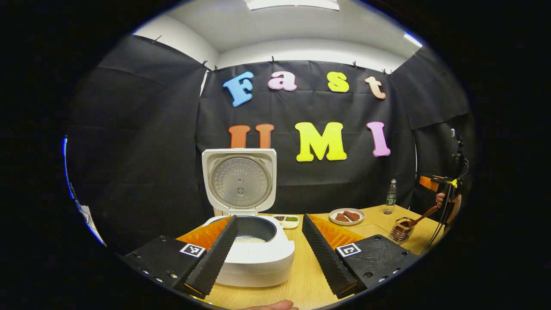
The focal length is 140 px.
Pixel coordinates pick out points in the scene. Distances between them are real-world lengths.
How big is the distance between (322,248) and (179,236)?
101.6 cm

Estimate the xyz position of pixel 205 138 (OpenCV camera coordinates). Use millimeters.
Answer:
(-509, -150, 903)

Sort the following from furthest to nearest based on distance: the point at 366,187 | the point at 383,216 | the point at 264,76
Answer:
the point at 264,76 > the point at 366,187 > the point at 383,216

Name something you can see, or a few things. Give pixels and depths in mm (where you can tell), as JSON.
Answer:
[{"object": "wooden spoon", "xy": [425, 214]}, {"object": "wire chopstick holder", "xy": [400, 231]}, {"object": "small divided dish", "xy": [287, 220], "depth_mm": 637}, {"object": "white rice cooker", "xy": [254, 262]}]

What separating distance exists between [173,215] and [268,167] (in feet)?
2.556

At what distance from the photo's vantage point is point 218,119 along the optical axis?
0.933 metres

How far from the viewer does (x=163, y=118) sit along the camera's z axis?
0.613 metres

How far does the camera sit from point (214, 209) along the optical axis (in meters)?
0.545

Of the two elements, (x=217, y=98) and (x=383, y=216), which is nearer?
(x=383, y=216)

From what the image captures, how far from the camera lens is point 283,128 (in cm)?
91.6

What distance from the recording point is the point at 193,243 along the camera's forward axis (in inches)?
2.74

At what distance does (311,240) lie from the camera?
102 millimetres

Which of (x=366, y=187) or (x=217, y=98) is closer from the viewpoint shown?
(x=366, y=187)

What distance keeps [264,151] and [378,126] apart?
94.5 cm

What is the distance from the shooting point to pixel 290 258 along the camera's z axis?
17.4 centimetres

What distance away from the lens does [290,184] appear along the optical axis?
0.869 metres

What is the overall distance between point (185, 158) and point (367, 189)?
1291mm

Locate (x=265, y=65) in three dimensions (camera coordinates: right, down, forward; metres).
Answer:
(-0.085, -0.906, 0.945)
